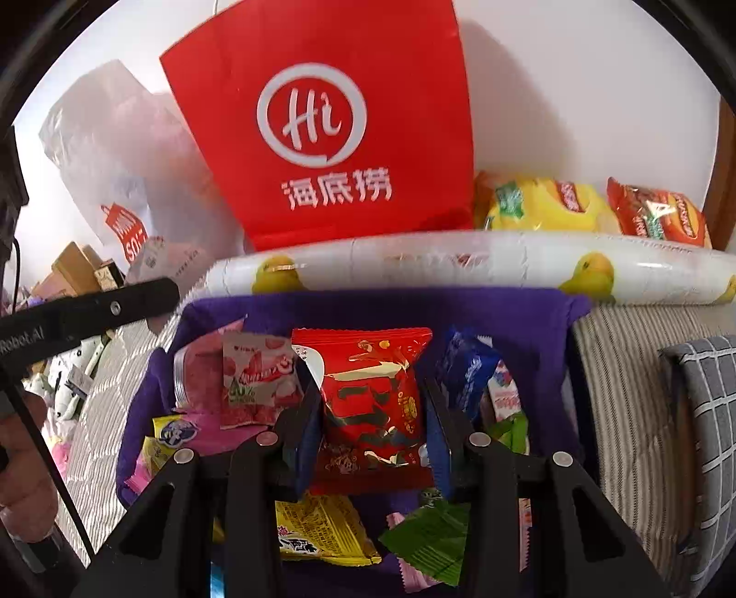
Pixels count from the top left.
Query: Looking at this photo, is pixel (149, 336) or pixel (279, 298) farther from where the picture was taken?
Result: Pixel (149, 336)
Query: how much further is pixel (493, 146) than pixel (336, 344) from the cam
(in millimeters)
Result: Roughly 159 mm
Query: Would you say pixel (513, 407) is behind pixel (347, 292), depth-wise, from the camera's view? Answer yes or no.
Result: No
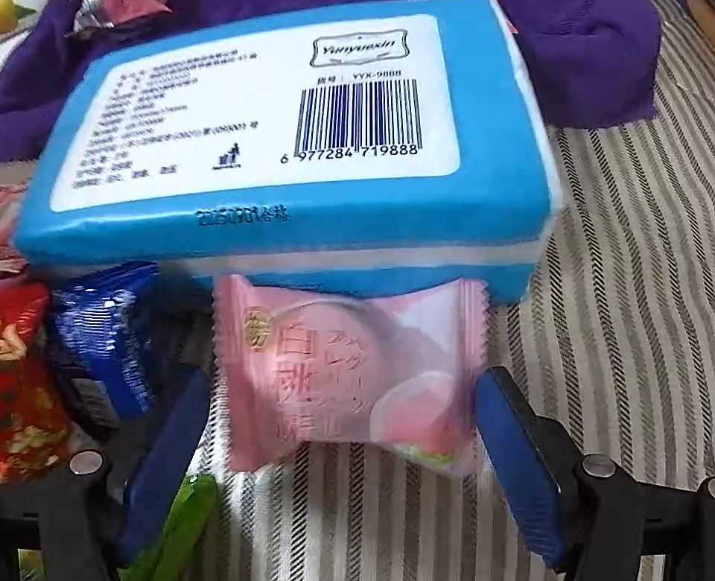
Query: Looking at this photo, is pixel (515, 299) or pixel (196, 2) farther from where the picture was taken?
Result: Pixel (196, 2)
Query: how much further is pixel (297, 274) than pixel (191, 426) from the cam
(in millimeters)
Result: Roughly 22 mm
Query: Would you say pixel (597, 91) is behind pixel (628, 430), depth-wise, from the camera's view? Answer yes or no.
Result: Yes
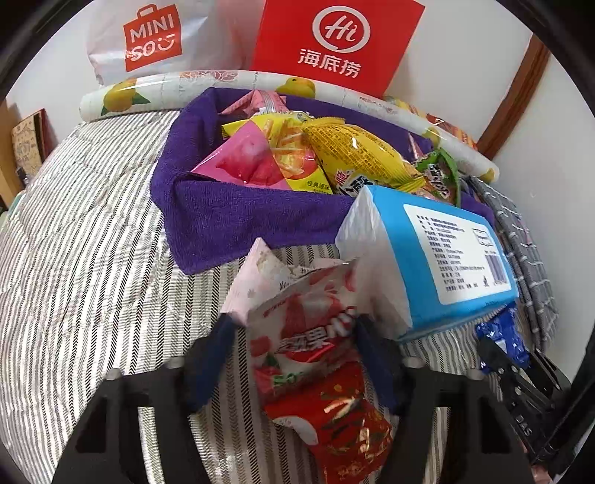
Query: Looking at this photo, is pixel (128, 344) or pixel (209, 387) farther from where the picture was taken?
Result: Pixel (128, 344)
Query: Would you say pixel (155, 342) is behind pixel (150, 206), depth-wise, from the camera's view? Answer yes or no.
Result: No
